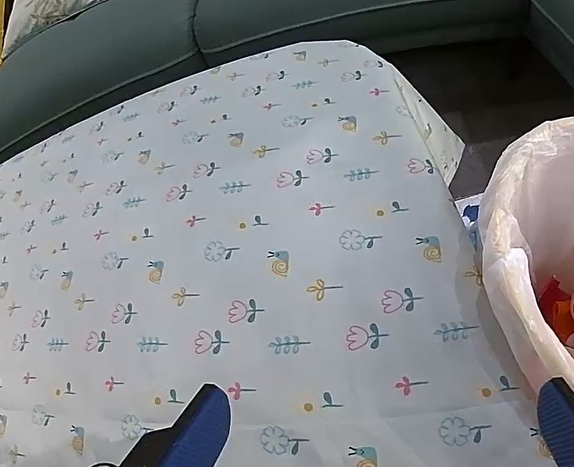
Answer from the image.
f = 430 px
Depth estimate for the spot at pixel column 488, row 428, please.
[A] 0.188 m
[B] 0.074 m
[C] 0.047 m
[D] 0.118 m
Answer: [A]
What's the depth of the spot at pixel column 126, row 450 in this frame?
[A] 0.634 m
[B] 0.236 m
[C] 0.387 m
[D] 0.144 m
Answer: [B]
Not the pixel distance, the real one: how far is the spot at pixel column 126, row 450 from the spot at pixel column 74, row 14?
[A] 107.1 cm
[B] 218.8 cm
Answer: [A]
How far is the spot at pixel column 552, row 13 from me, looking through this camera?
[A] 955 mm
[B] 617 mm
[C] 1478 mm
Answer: [B]
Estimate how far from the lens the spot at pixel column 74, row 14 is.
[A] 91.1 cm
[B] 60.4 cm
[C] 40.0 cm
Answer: [A]
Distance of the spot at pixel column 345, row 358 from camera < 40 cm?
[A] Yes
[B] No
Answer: [A]
